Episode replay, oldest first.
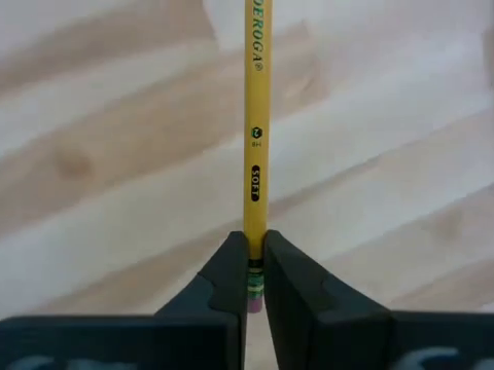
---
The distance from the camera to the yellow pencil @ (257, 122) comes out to ninety-two millimetres.
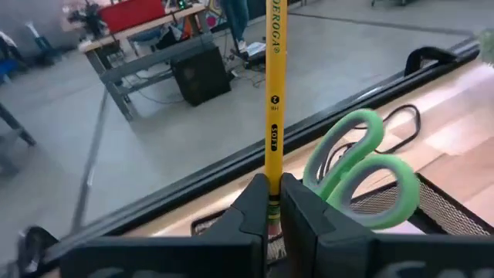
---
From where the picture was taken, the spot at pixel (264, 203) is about seventy-five millimetres away.
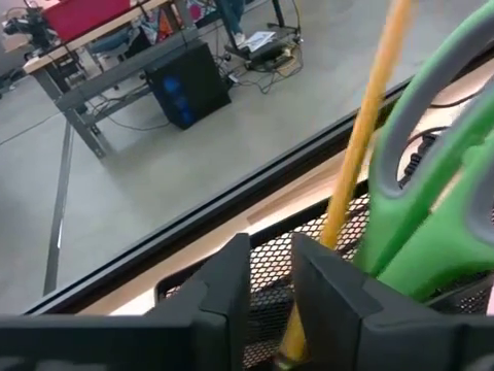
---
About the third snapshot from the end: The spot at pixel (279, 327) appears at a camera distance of eighty millimetres.
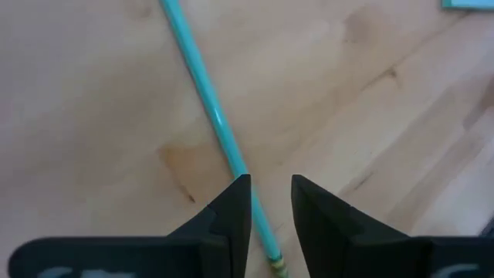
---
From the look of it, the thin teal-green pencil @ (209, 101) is one hundred twenty-four millimetres from the camera.
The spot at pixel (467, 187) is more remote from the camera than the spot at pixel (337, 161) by sixty millimetres.
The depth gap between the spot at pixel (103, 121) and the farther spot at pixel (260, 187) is thirty-three millimetres.
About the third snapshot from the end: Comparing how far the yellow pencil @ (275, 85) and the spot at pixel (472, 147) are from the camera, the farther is the spot at pixel (472, 147).
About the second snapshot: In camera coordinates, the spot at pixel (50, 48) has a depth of four thousand four hundred thirty millimetres.
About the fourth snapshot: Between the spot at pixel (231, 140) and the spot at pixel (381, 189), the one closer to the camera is the spot at pixel (231, 140).
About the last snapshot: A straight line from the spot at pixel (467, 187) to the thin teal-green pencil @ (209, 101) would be two hundred forty-three millimetres long.
